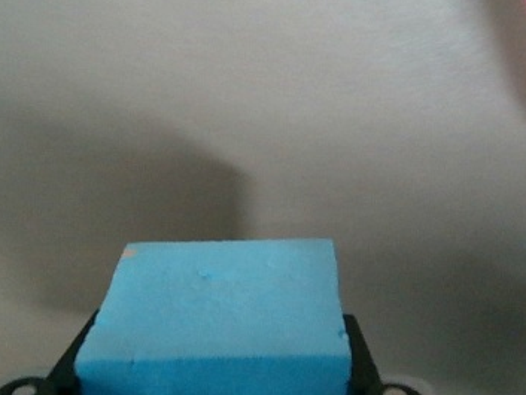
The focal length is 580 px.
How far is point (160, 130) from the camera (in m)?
0.21
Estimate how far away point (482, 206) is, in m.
0.23
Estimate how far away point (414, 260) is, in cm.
23.7
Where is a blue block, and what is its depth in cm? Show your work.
Location: (212, 365)
Opposite edges: (76, 365), (349, 365)
Size in pixels = 349 − 76 = 273 px
Actual size ≈ 5.8 cm
Distance from the camera = focal length × actual size / size in pixels = 580 × 5.8 / 273 = 12.3 cm
